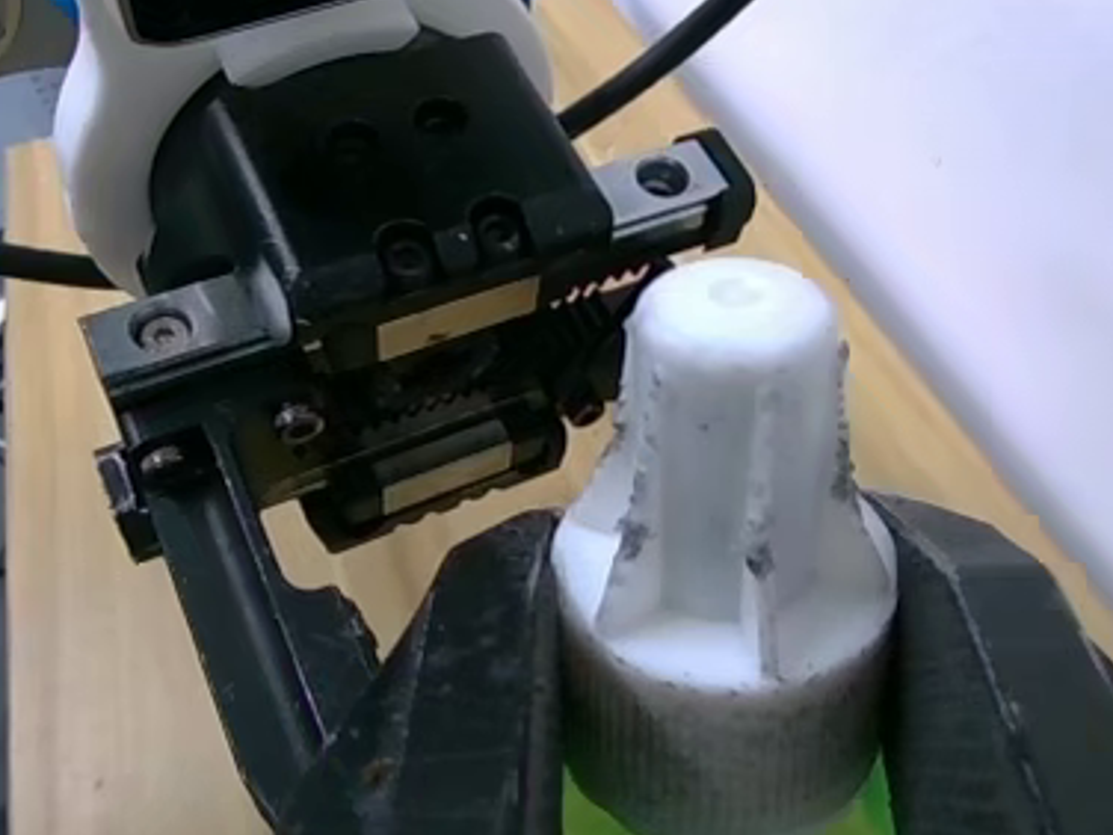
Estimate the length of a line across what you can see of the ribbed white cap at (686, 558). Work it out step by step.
Physical span ≈ 2.5 cm
Edges: (555, 558), (892, 558)
Span in pixels = 892 − 555 = 337 px
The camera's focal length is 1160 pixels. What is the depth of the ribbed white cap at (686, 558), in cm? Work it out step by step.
Depth = focal length × physical span / span in pixels = 1160 × 2.5 / 337 = 8.6 cm
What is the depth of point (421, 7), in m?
0.137
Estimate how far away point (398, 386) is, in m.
0.140
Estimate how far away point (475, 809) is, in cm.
6.2
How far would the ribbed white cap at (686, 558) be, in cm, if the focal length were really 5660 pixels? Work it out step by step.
Depth = focal length × physical span / span in pixels = 5660 × 2.5 / 337 = 42.0 cm
